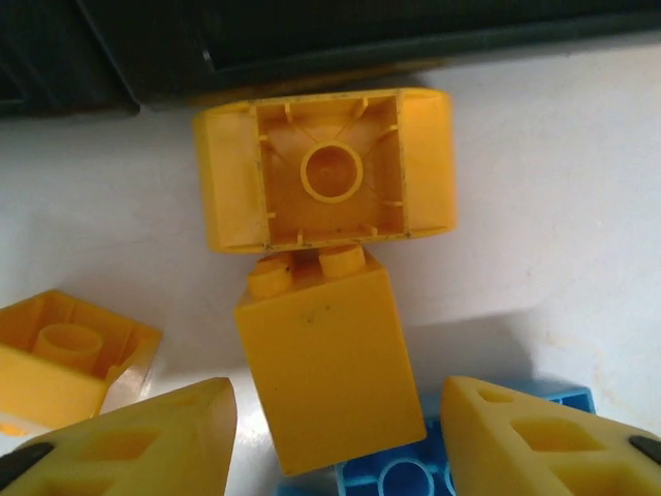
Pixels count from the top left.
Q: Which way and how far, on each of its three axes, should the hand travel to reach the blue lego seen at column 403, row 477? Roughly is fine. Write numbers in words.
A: right seventeen millimetres, down twenty-six millimetres and back two millimetres
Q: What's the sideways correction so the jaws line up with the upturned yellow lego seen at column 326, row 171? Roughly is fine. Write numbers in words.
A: left three millimetres
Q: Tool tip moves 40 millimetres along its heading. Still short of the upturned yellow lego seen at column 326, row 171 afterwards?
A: nope
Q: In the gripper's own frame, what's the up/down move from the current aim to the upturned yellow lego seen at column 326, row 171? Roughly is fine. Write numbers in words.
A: up forty-eight millimetres
